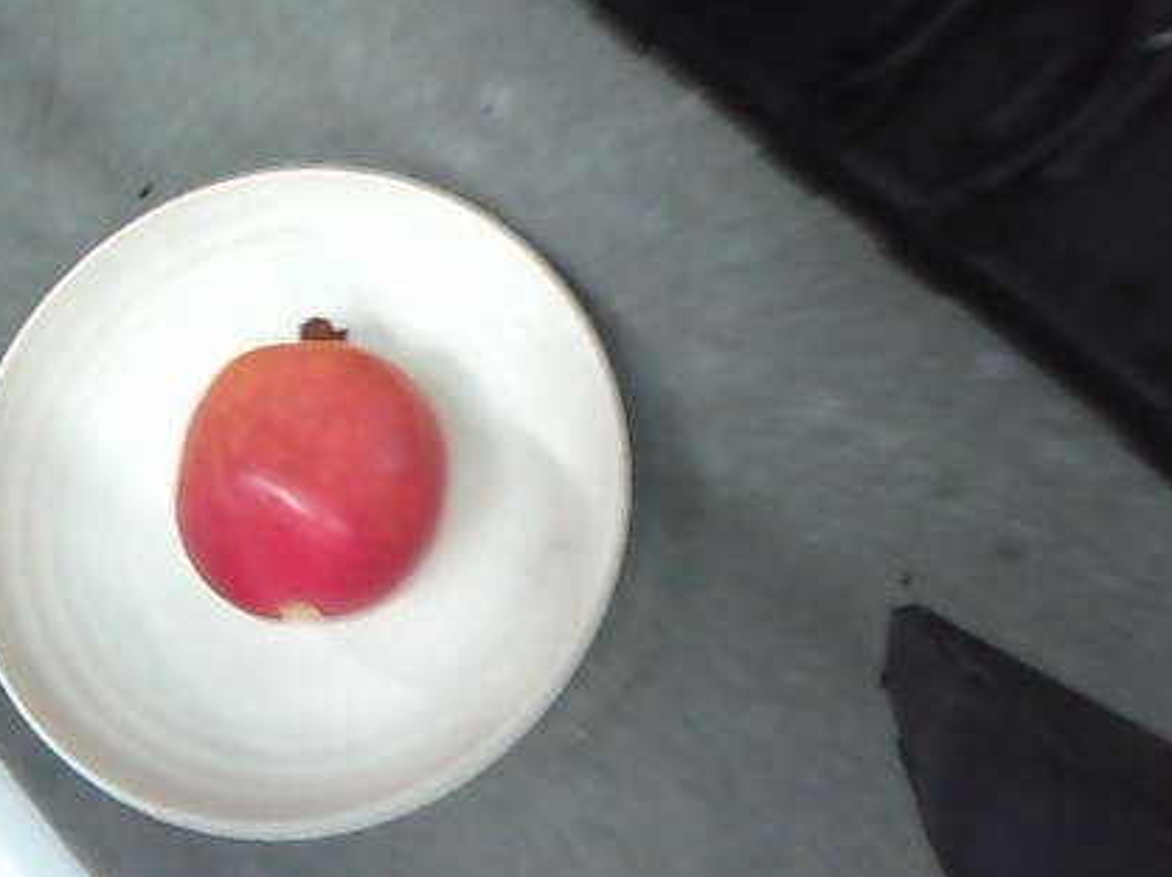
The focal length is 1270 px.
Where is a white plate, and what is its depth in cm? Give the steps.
Position in the image: (231, 723)
Edge pixels: (295, 170), (295, 836)
Apparent span = 836 - 170 = 666 px
True span ≈ 20.2 cm
Depth = focal length · true span / apparent span = 1270 · 20.2 / 666 = 38.5 cm
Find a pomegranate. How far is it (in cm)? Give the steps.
Position in the image: (313, 470)
Edge pixels: (229, 600), (387, 364)
Apparent span = √((387 - 229)² + (600 - 364)²) = 284 px
True span ≈ 7.7 cm
Depth = focal length · true span / apparent span = 1270 · 7.7 / 284 = 34.4 cm
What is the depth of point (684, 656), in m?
0.375
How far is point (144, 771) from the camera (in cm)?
36.5
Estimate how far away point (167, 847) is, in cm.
37.6
